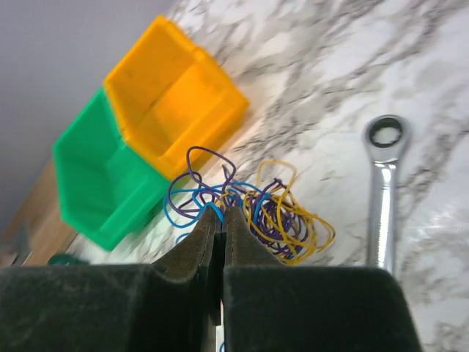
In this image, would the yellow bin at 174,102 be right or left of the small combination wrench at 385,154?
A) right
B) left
B)

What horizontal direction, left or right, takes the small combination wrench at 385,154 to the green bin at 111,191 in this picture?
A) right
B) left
B)

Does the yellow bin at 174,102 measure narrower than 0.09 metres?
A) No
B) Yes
A)

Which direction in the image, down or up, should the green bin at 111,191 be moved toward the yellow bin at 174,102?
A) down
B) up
B)

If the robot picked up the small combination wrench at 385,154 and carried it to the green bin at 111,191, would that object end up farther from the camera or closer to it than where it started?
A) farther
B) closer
A)

